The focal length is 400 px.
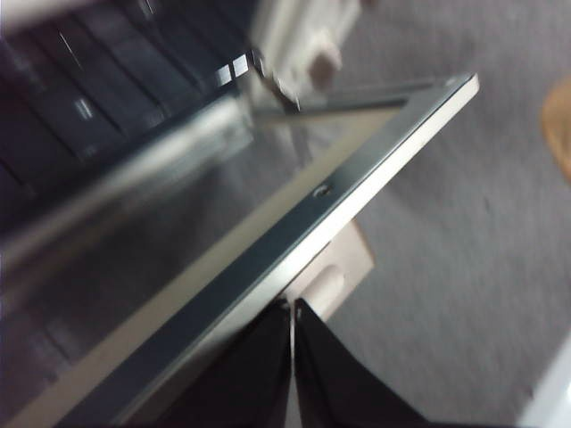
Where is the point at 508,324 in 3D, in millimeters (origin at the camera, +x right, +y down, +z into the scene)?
(175, 88, 328)

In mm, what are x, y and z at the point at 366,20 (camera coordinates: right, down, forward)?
(76, -199, 417)

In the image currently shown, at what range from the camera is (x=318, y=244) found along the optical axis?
0.112m

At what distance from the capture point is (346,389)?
0.242ft

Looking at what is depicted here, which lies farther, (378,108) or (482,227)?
(482,227)

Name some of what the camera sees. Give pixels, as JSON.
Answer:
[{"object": "handle", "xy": [338, 272]}]

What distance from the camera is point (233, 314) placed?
0.322 feet

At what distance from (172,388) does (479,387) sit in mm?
284

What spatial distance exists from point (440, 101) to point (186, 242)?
189 millimetres

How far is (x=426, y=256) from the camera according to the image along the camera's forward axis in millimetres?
331

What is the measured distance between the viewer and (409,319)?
0.307 m

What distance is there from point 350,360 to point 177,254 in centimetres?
20.4

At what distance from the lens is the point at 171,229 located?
273 mm

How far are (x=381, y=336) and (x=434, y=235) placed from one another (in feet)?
0.329

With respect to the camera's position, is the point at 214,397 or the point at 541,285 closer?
the point at 214,397

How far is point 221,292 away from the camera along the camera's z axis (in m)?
0.104

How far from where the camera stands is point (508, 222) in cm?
36.7

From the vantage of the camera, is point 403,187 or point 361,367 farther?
point 403,187
